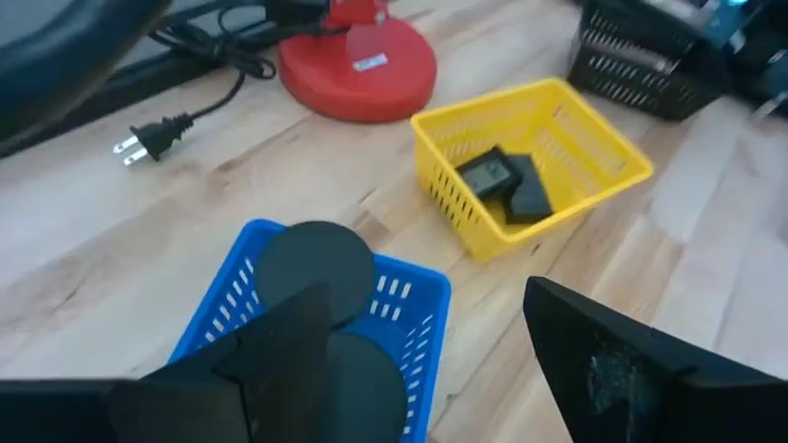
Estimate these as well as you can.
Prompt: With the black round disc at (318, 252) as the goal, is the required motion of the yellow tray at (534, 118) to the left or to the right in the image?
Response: left

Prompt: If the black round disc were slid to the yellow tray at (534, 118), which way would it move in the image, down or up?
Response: up

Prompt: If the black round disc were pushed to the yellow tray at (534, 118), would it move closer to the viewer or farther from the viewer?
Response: farther

